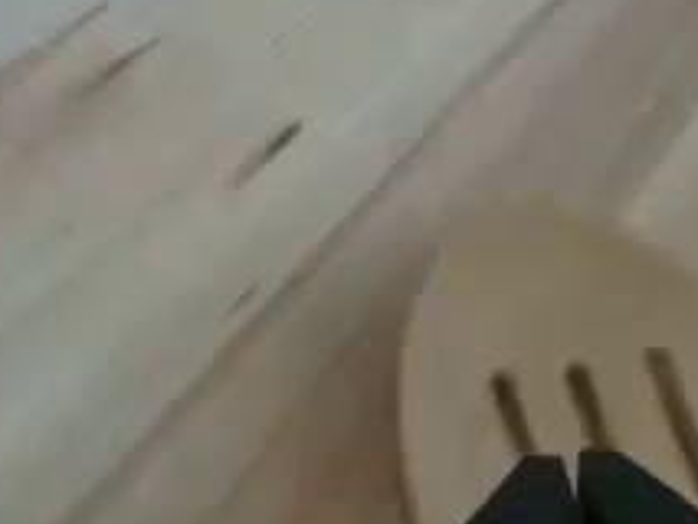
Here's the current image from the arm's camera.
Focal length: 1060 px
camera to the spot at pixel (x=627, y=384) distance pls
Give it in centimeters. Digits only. 14.4
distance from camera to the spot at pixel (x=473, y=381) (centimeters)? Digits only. 14.1
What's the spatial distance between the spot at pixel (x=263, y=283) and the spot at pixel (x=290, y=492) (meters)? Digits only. 0.032
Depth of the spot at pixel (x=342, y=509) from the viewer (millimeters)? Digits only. 132
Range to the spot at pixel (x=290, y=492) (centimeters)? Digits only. 13.2
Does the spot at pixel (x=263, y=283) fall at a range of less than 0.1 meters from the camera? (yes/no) no
